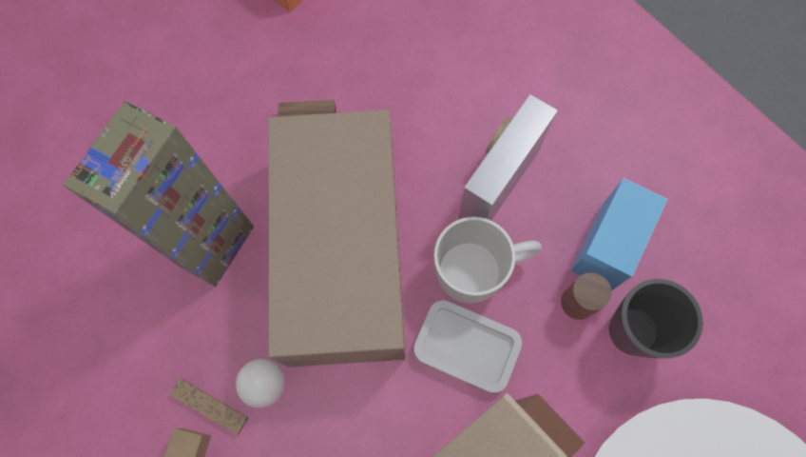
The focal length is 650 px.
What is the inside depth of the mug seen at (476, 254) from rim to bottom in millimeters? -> 68
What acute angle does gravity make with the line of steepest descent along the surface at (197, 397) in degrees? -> 90
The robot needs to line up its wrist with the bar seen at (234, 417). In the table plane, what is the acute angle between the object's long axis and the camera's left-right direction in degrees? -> 28
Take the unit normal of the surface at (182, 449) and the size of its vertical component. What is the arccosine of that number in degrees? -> 0
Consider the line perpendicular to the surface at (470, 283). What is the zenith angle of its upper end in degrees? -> 0
